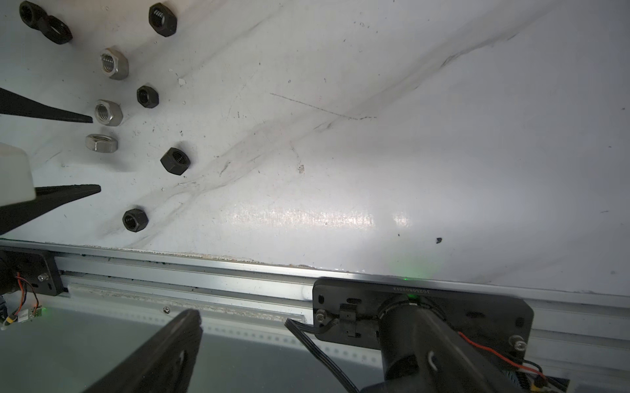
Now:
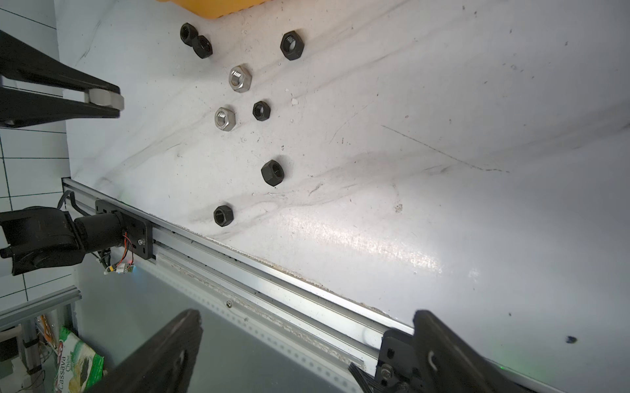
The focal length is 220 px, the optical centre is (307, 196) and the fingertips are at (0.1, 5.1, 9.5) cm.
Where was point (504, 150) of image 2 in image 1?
[369, 98]
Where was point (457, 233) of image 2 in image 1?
[350, 179]
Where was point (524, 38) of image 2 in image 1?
out of view
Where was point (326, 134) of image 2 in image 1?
[222, 110]
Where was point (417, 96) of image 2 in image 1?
[294, 60]
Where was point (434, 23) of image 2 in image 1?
out of view
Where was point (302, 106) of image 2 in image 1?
[191, 86]
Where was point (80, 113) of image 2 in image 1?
out of view
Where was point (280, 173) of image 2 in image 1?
[184, 160]
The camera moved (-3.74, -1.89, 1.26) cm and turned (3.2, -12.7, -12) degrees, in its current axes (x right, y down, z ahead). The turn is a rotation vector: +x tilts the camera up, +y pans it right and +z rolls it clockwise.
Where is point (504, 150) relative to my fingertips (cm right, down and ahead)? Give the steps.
In image 1: (369, 98)
Lens distortion: small
Corrected for the turn = (369, 98) rotated by (-3.2, 12.7, 12) degrees = (444, 124)
Shift in x = 444 − 504 = -60 px
Pixels from centre = 444 − 307 = 137 px
Depth = (focal length × move right − pixels from centre × move ahead) ÷ shift = (220 × (-3.74) − 137 × 1.26) ÷ (-60) = (-822.8 − 172.62) ÷ (-60) = -995.42 ÷ (-60) = 16.6 cm
Right of the camera ≈ 14.9 cm
Down from the camera ≈ -3.3 cm
From the fingertips = (right, down, depth) − fingertips = (14.9, -3.3, 16.6) − (0.1, 5.1, 9.5) = (14.8, -8.4, 7.1) cm
Between the fingers? no
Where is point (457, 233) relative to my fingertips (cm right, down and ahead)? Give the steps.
In image 1: (350, 179)
Lens distortion: small
Corrected for the turn = (350, 179) rotated by (-3.2, 12.7, 12) degrees = (405, 206)
Shift in x = 405 − 457 = -52 px
Pixels from centre = 405 − 307 = 98 px
Depth = (focal length × move right − pixels from centre × move ahead) ÷ shift = (220 × (-3.74) − 98 × 1.26) ÷ (-52) = (-822.8 − 123.48) ÷ (-52) = -946.28 ÷ (-52) = 18.2 cm
Right of the camera ≈ 12.5 cm
Down from the camera ≈ 2.9 cm
From the fingertips = (right, down, depth) − fingertips = (12.5, 2.9, 18.2) − (0.1, 5.1, 9.5) = (12.4, -2.2, 8.7) cm
Between the fingers? no
